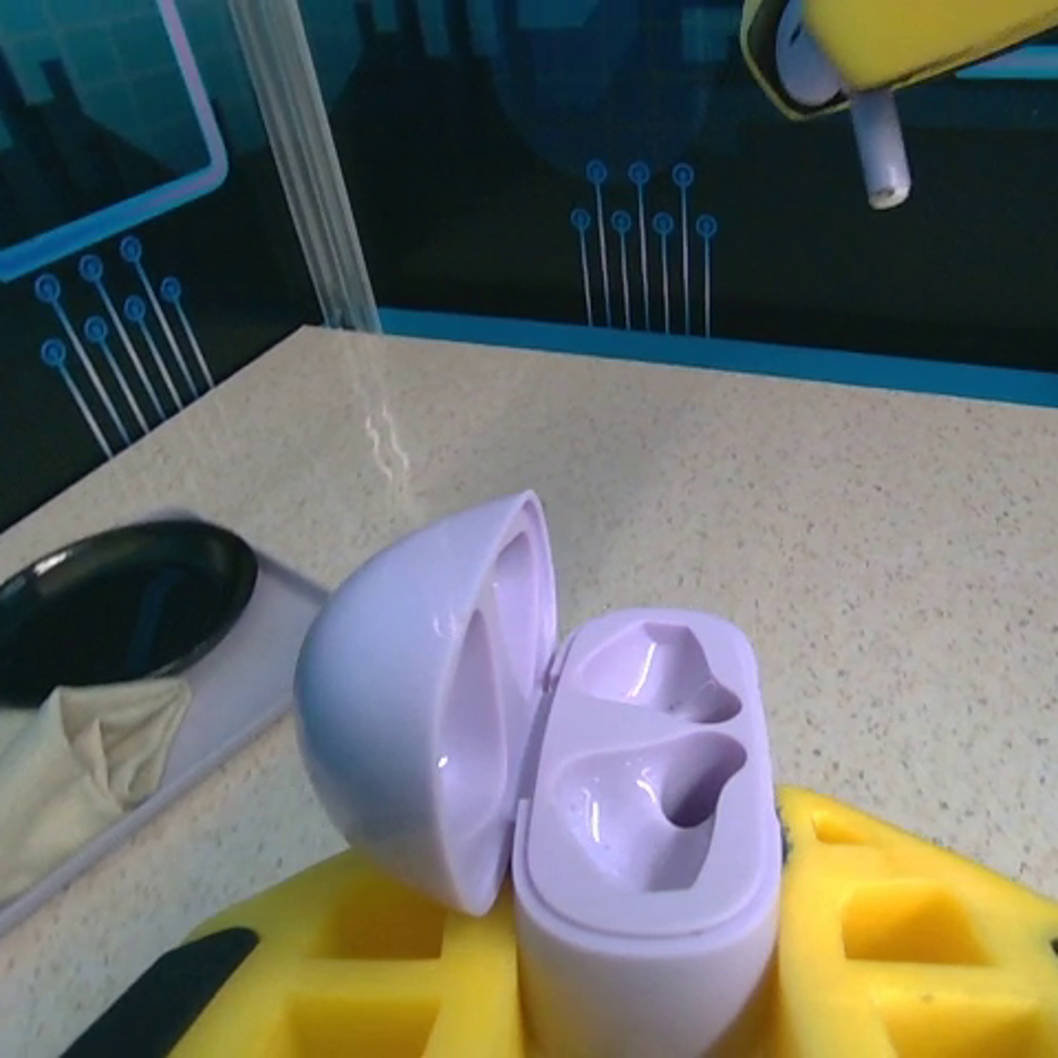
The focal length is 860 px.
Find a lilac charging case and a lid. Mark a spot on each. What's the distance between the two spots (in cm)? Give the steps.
Lilac charging case: pixel (598, 770), depth ≈ 7.1 cm
Lid: pixel (426, 655), depth ≈ 6.0 cm
Offset across the image ≈ 1.6 cm
Depth offset = 7.1 − 6.0 = 1.1 cm
Total distance = √(offset across the image² + depth offset²) = √(1.6² + 1.1²) = 1.9 cm
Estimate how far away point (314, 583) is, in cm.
48.6
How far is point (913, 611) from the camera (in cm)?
45.5
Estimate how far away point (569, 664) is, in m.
0.09
